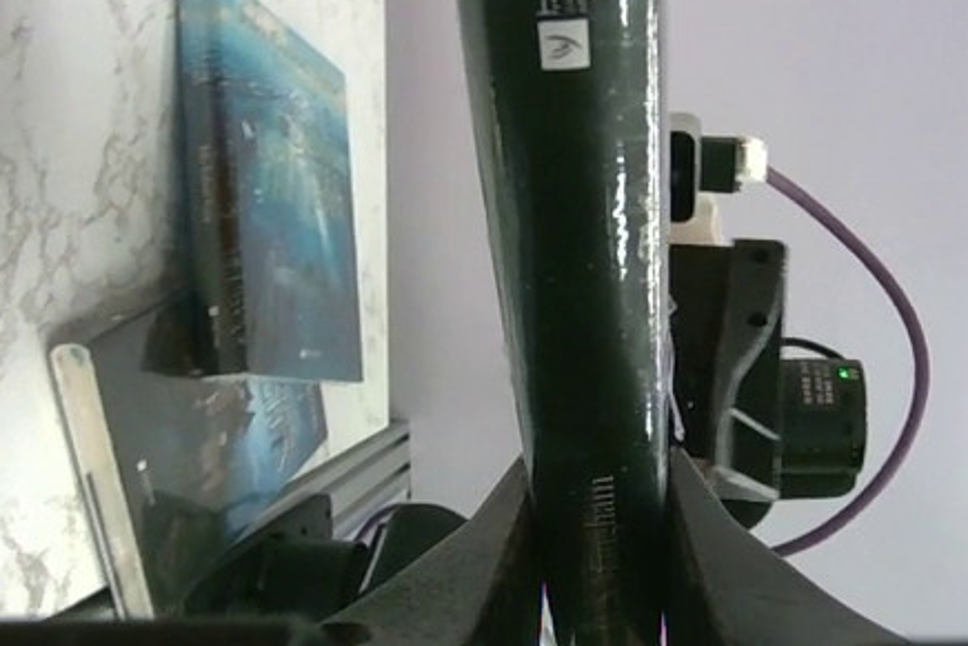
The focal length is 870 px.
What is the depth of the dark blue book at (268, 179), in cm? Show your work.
Real span: about 21.4 cm
Edges: (256, 1), (282, 376)
Span in the image = sqrt((282 - 256)^2 + (376 - 1)^2) = 376 px
Distance = focal length * real span / span in the image = 870 * 21.4 / 376 = 49.5 cm
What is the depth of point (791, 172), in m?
0.787
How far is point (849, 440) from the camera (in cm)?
39.9
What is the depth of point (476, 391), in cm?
84.9
